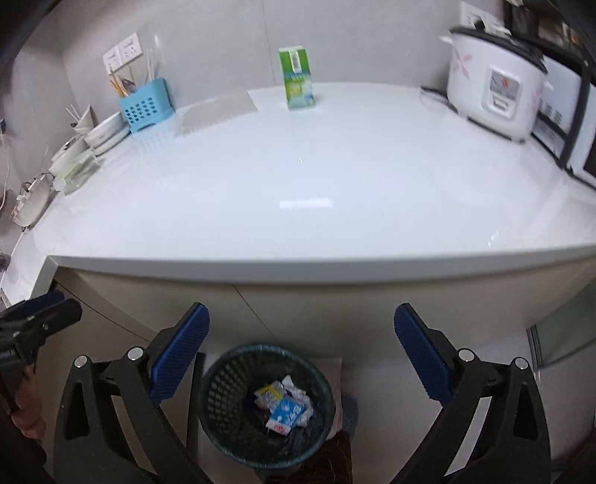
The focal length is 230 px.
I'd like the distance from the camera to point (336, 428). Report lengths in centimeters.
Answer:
It's about 50.9 cm away.
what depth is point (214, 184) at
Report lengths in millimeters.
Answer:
The camera is 247 mm from point (214, 184).
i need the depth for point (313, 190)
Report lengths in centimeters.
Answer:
Roughly 22.1 cm.
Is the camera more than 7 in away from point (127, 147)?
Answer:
yes
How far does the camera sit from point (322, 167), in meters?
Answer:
0.245 m from the camera.
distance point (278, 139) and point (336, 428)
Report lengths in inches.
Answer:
That's roughly 29.0 in.
